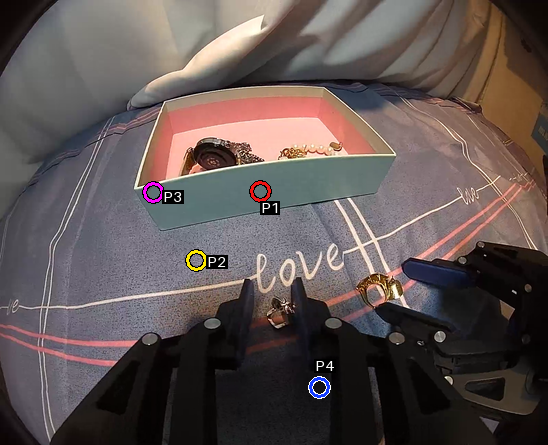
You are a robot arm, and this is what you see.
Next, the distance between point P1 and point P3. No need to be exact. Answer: About 3 inches
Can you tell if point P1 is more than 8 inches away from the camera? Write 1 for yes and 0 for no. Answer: 0
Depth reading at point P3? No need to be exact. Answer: About 5 inches
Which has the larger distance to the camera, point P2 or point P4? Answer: Point P2
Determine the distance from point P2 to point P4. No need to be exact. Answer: About 4 inches
